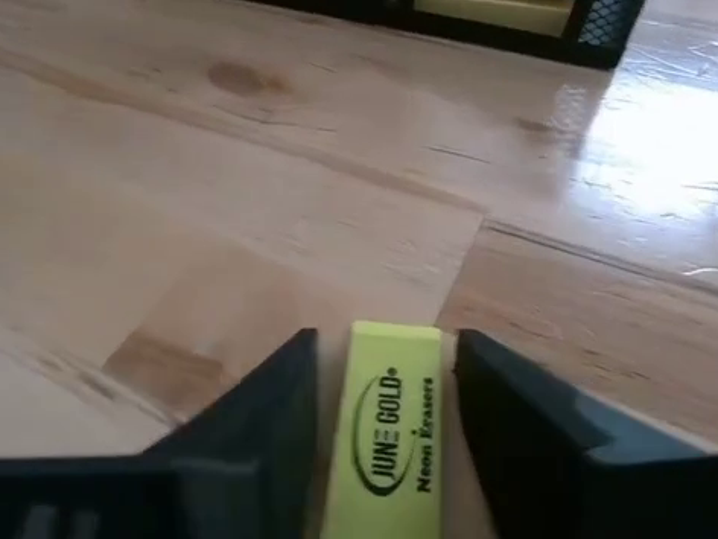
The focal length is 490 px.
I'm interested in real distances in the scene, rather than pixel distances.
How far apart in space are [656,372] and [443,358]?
36mm

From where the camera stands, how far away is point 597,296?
9.3 centimetres

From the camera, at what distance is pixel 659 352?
87 millimetres

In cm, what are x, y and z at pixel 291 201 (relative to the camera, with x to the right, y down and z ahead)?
(-1.4, -1.4, 10.3)

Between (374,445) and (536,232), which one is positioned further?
(536,232)

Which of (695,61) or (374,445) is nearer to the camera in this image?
(374,445)

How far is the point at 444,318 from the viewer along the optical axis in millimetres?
89

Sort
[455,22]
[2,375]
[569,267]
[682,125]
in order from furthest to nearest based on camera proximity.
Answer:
[455,22], [682,125], [569,267], [2,375]

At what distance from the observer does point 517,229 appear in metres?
0.101

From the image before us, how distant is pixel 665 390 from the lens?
0.272 feet

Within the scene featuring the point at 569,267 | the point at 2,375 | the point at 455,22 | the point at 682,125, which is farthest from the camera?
the point at 455,22

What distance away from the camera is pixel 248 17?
143mm

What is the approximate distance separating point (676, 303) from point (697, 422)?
0.074ft

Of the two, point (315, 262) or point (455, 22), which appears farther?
point (455, 22)

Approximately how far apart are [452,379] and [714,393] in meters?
0.043

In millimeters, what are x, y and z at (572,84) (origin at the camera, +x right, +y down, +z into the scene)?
(56, -48, 130)

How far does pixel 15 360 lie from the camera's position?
0.077 meters

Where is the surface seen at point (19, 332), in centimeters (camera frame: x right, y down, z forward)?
(-5.9, 1.1, 8.3)

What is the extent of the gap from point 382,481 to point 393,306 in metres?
0.030

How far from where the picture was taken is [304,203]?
0.337ft

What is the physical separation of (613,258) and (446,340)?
0.039 metres

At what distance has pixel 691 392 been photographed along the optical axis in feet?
0.272
